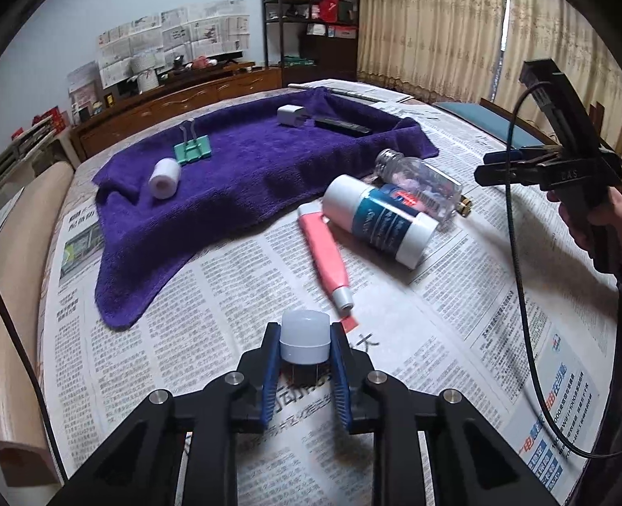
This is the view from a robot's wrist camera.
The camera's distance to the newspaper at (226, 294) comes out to 145 mm.
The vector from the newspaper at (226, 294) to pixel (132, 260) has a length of 68 mm.
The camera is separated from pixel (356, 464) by 83 mm.
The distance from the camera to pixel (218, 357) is 119 mm.
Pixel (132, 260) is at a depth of 131 mm.
